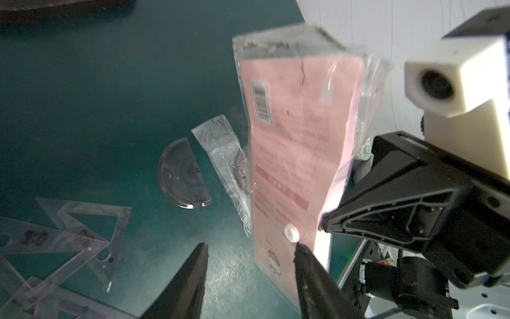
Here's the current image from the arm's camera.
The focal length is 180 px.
Which is the closer of the two, the pink card @ <301, 94> or the half-round protractor @ <179, 176>?
The pink card

Find the real distance, not the image one, between the half-round protractor @ <179, 176> and the pink card @ <301, 94>. No need to be exact.
207 mm

I need the length of the half-round protractor @ <179, 176>. No need to be exact.
87 mm

